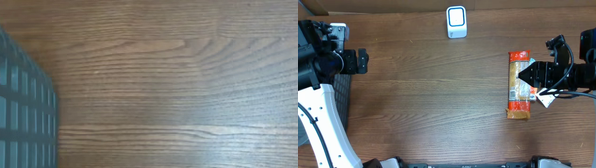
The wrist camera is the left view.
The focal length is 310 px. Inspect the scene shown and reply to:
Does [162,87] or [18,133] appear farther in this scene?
[162,87]

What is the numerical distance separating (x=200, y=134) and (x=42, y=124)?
8.10 inches

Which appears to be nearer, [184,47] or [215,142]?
[215,142]

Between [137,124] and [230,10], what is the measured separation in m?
0.214

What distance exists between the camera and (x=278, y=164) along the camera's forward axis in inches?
15.62

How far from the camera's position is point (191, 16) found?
45.5 centimetres

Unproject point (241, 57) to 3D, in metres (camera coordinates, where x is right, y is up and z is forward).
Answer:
(0.130, 0.037, 0.433)

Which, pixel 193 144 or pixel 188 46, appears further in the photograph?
pixel 188 46

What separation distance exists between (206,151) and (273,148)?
87mm

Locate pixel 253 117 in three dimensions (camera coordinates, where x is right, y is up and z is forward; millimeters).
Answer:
(141, -46, 413)

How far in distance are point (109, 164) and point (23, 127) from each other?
0.525ft

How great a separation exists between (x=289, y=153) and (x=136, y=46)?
0.256 meters

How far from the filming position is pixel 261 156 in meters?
0.401

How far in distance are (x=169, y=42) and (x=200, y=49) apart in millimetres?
46

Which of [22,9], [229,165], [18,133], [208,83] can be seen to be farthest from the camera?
[22,9]

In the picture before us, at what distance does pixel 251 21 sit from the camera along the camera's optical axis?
17.45 inches

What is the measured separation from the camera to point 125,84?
44.3 centimetres

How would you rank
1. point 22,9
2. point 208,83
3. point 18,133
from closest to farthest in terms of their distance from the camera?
point 18,133 < point 208,83 < point 22,9

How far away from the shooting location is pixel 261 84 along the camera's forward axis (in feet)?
1.384

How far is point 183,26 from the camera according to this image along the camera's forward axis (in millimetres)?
452

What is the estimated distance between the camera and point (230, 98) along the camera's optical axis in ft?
1.386

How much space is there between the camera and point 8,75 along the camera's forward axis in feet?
0.878

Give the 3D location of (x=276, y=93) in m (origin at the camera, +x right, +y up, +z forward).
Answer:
(0.173, -0.014, 0.417)
